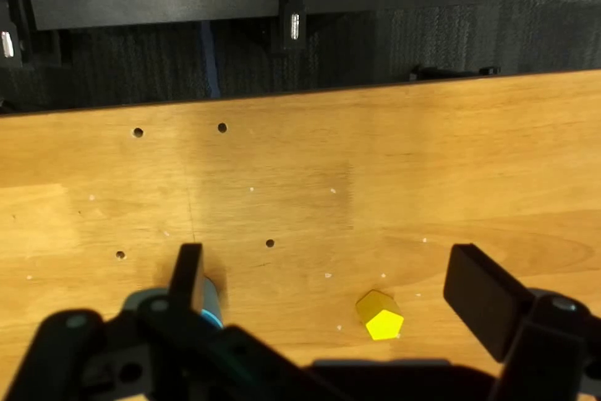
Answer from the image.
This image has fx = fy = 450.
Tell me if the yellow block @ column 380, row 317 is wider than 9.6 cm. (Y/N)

N

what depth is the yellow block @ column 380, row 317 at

50.1 cm.

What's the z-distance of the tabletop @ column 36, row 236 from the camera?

48.1 cm from the camera.

